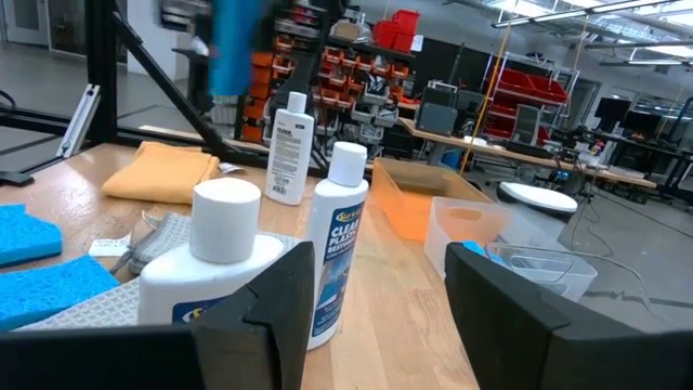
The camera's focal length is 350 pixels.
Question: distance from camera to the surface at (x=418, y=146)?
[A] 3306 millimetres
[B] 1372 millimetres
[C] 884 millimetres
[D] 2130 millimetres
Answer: [A] 3306 millimetres

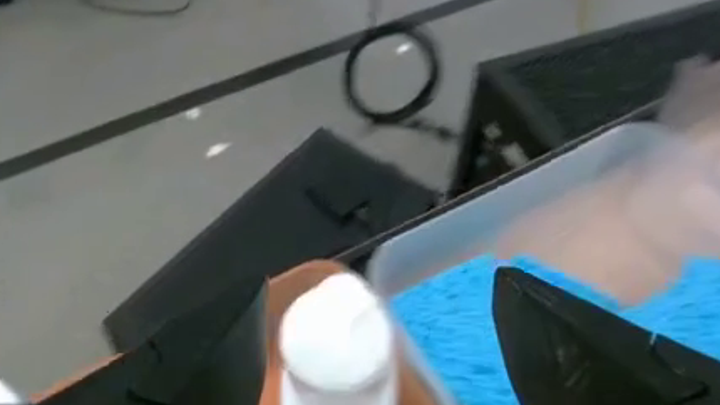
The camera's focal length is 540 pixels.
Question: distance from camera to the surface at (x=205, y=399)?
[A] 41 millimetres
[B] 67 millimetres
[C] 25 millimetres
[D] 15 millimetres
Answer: [B] 67 millimetres

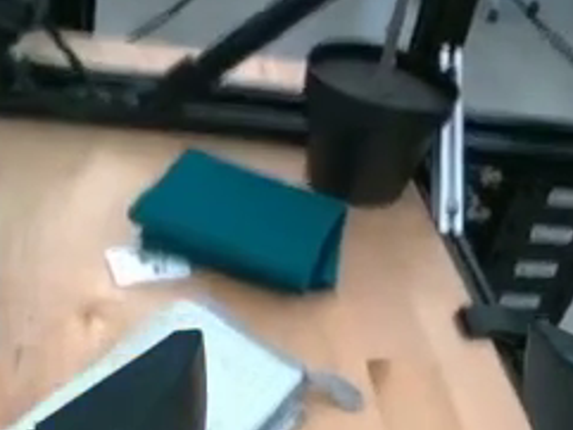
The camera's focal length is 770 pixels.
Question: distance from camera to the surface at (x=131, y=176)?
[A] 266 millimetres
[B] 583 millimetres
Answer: [B] 583 millimetres

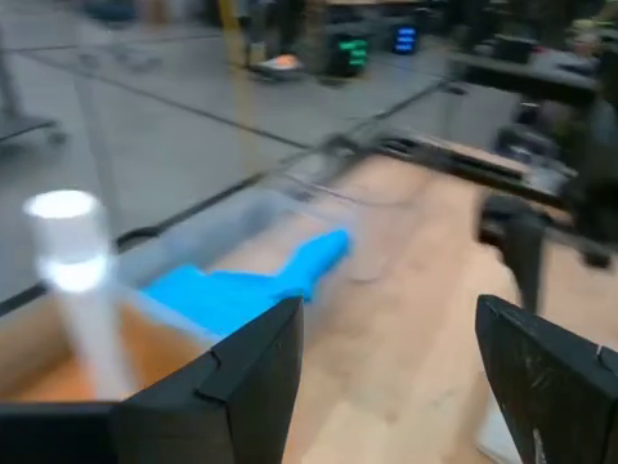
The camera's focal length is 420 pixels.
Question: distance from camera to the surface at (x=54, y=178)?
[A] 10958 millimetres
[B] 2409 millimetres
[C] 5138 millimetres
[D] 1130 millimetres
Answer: [B] 2409 millimetres

